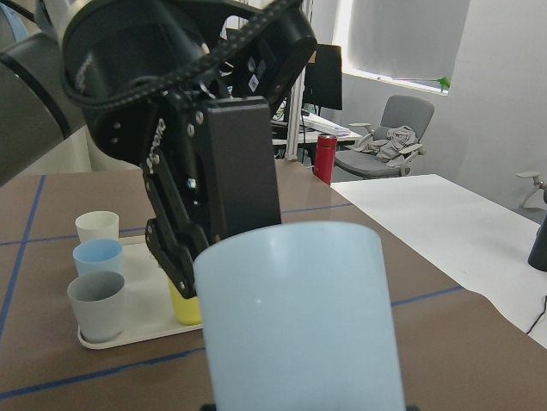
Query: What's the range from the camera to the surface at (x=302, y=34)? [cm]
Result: 23.3 centimetres.
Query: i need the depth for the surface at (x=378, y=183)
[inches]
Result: 61.5 inches.
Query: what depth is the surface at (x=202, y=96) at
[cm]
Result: 19.0 centimetres.
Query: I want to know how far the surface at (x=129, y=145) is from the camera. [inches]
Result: 8.7 inches.
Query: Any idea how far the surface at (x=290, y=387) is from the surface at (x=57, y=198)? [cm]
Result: 106.6 centimetres.
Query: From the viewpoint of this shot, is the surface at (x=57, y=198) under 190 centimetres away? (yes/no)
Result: Yes.
